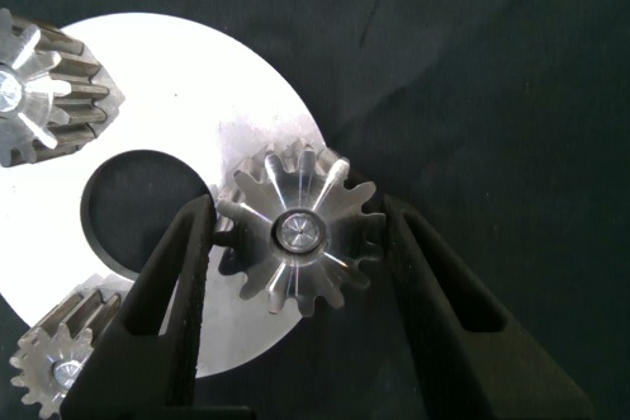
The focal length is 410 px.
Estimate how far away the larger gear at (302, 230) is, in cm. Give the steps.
Physical span ≈ 4.8 cm
Edges: (295, 144), (309, 314)
Apparent span = √((309 − 295)² + (314 − 144)²) = 171 px
Distance = focal length × physical span / apparent span = 410 × 4.8 / 171 = 11.5 cm
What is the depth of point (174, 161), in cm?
14.8
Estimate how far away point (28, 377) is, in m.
0.14
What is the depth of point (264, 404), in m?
0.18
